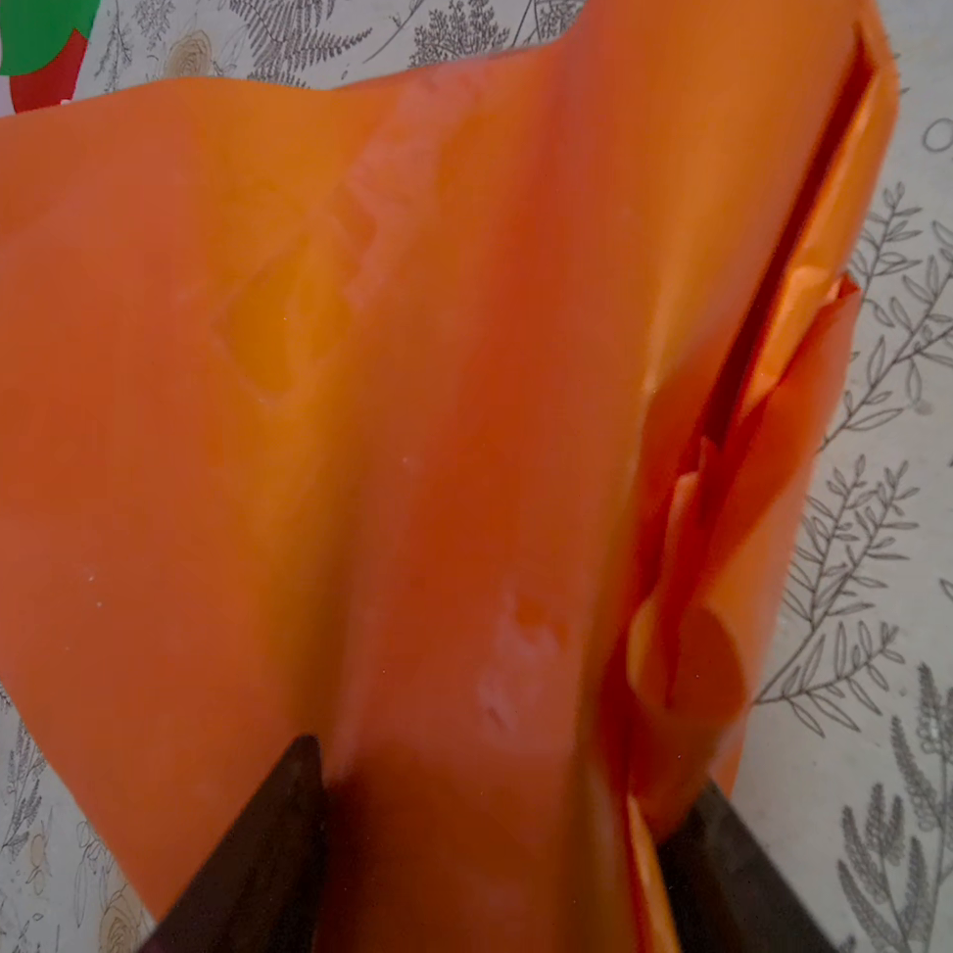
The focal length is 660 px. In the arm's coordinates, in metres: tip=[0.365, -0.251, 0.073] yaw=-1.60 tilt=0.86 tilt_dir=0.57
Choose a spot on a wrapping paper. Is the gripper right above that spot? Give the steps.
Wrapping paper: pixel (268, 452)
Where the gripper would land: (499, 761)
Gap right in the image ≈ -0.037 m
Gap up in the image ≈ 0.043 m
Image right, in the arm's axes = (cos(yaw), sin(yaw)) = (cos(-1.60), sin(-1.60)) = (-0.029, -1.000)
Image up, in the arm's axes = (-sin(yaw), cos(yaw)) = (1.000, -0.029)
Move = gap right × image right + gap up × image up = -0.037 × (-0.029, -1.000) + 0.043 × (1.000, -0.029) = (0.044, 0.036) m
Goal = tip + move = (0.365, -0.251) + (0.044, 0.036) = (0.409, -0.215) m
Length of the move = √(0.044² + 0.036²) = 0.057 m
Lined up (within 0.02 m)? 0.057 ≥ 0.02, so no
